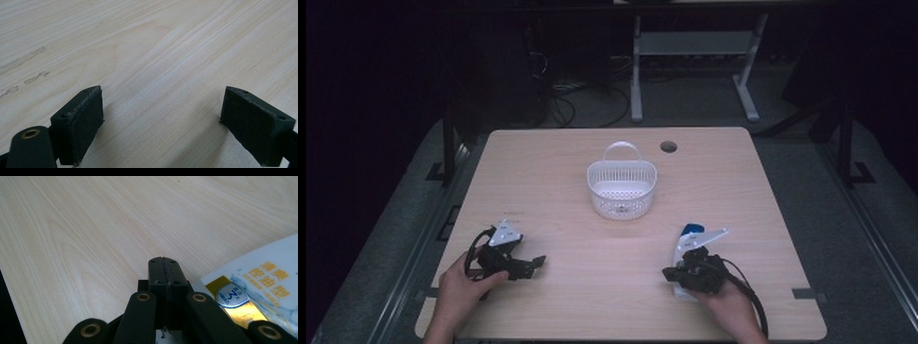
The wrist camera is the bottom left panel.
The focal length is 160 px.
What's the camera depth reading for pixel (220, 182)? 0.156m
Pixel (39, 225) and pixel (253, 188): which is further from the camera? Pixel (39, 225)
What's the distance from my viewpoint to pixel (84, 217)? 0.172m
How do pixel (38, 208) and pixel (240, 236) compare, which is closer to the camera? Pixel (240, 236)
